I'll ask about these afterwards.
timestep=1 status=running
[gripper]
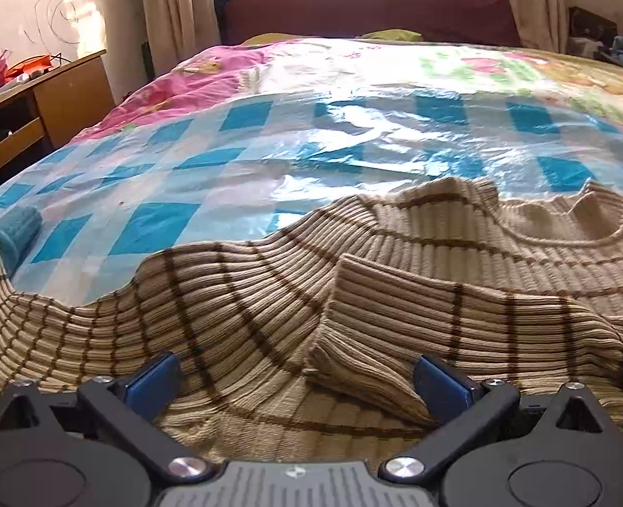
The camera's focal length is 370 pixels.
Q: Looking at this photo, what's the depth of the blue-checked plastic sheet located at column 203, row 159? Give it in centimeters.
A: 33.5 cm
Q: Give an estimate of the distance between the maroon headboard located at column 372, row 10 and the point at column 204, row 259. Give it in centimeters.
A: 201.5 cm
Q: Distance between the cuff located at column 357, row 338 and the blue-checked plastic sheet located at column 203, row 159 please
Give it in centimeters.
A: 25.1 cm
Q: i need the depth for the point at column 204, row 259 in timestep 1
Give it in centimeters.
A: 17.4 cm
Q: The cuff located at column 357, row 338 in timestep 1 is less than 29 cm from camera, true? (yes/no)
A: yes
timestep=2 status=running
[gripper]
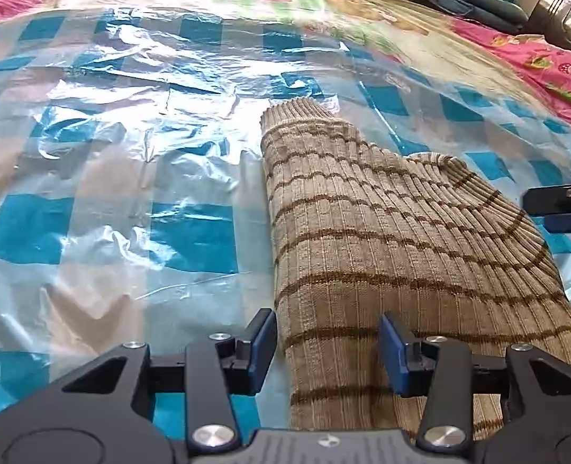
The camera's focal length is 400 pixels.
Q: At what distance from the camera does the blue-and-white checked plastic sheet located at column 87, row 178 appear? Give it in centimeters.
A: 25.5 cm
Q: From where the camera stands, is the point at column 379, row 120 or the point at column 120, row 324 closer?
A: the point at column 120, row 324
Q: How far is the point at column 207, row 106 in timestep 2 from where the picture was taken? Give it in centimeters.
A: 36.7 cm
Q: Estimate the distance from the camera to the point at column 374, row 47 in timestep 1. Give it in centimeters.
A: 79.5 cm
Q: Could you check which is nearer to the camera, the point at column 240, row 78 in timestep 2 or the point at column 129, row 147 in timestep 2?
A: the point at column 129, row 147 in timestep 2
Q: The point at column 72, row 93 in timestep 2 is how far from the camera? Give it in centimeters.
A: 31.3 cm
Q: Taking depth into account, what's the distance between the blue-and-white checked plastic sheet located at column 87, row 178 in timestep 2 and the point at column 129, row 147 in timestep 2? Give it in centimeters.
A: 4.7 cm
